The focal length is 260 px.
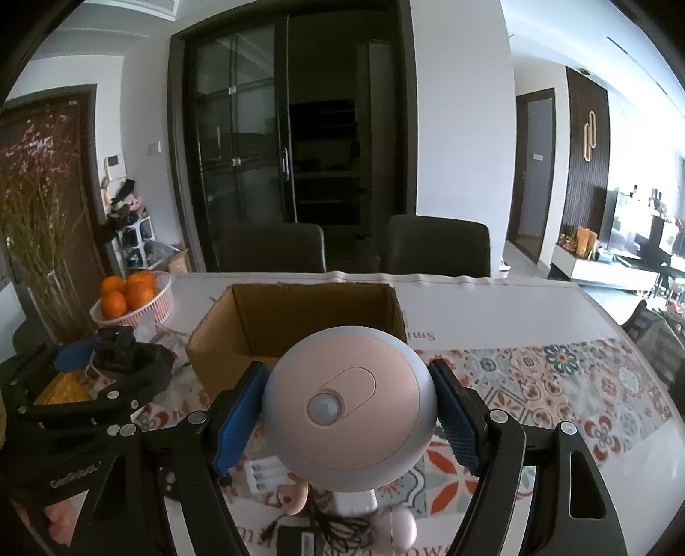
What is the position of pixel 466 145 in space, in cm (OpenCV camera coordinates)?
(65.5, -81.4, 116.6)

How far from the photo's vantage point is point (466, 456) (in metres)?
0.065

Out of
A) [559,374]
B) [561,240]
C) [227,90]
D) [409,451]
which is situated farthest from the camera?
[561,240]

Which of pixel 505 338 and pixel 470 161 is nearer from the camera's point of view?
pixel 505 338

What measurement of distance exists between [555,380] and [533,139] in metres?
3.721

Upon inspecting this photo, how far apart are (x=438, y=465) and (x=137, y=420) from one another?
0.460m

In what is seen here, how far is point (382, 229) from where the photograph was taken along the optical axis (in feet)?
5.611

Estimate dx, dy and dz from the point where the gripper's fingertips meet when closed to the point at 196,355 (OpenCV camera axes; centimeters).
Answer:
(-15.4, 2.6, 10.4)

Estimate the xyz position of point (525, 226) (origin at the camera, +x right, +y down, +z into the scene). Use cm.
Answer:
(250.6, -96.5, 300.0)

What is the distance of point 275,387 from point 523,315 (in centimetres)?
61.1

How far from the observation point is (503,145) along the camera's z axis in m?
1.126

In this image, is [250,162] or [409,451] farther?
[250,162]

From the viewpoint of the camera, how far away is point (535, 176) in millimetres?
2584

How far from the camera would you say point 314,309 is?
36.1 centimetres

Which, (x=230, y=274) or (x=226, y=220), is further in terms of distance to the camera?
(x=226, y=220)

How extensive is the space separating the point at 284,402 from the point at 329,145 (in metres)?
1.688

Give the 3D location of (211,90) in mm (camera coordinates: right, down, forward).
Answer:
(-881, -1335, 1168)

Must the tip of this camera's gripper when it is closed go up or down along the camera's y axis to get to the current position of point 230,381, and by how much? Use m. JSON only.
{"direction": "down", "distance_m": 0.052}

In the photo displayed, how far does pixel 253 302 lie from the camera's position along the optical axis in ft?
1.174

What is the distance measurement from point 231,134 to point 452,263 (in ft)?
4.954

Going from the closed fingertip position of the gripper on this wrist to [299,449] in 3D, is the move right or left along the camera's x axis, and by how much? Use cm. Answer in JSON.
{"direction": "left", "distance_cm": 1.7}

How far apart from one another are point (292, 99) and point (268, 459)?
5.731 feet

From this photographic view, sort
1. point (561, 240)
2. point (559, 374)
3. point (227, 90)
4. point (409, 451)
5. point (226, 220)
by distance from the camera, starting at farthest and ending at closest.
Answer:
point (561, 240) > point (226, 220) > point (227, 90) > point (559, 374) > point (409, 451)

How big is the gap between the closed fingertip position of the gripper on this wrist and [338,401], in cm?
4.5

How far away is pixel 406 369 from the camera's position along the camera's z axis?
0.092 metres

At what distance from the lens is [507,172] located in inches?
47.46

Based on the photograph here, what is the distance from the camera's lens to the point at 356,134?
140.9 centimetres
